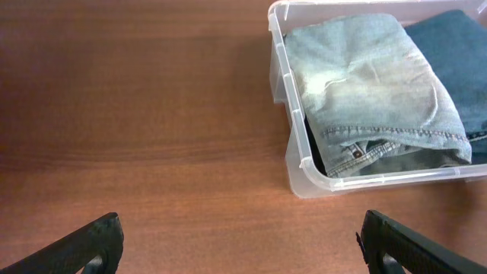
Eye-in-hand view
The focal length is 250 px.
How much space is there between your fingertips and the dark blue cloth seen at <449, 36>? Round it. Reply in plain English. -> Straight-line range from the fingertips to the dark blue cloth seen at <449, 36>: 45 centimetres.
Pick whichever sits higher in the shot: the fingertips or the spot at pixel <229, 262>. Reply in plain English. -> In the shot, the fingertips appear higher than the spot at pixel <229, 262>.
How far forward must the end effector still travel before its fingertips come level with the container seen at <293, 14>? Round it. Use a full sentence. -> The fingertips would come level with the container seen at <293, 14> after a forward move of 34 centimetres.
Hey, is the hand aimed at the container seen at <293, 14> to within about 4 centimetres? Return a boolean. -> false
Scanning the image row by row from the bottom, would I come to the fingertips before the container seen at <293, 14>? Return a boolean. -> True.
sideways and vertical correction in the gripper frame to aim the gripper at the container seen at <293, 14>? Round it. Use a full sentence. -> The in-plane displacement from the gripper axis to the container seen at <293, 14> amounts to 7 centimetres to the right and 8 centimetres up.
